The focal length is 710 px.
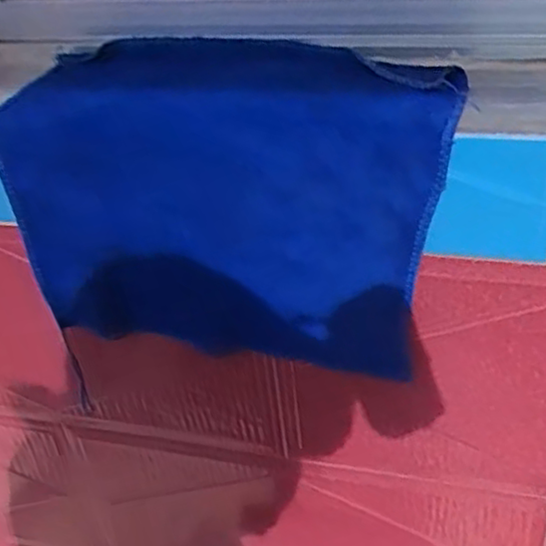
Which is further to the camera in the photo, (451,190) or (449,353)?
(449,353)

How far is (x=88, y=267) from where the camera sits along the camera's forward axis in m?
0.473

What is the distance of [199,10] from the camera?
1.592 ft

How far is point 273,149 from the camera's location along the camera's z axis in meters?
0.408

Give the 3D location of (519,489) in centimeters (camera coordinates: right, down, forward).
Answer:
(17.5, 15.4, 49.9)

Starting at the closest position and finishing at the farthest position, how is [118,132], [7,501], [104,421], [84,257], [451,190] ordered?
1. [451,190]
2. [118,132]
3. [84,257]
4. [104,421]
5. [7,501]

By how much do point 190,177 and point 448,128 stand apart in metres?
0.156

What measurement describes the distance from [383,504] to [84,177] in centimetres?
33.0

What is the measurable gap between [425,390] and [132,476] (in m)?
0.284

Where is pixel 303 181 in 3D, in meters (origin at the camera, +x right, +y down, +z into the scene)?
(0.018, -0.053, 0.416)

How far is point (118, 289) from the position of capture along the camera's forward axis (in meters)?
0.473

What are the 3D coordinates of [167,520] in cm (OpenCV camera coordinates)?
(-9.3, 22.0, 63.7)

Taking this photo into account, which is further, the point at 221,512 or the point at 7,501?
the point at 7,501

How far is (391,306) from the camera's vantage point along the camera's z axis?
1.426 ft

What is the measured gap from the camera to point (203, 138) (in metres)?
0.420

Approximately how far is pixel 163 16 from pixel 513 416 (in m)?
0.358

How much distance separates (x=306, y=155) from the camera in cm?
40.7

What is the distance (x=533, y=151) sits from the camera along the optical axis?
14.33 inches

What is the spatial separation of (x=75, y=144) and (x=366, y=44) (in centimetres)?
19.5

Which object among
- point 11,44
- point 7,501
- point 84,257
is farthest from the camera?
point 7,501

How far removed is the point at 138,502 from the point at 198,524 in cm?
5.7

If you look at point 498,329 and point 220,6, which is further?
point 220,6

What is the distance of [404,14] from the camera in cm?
44.4
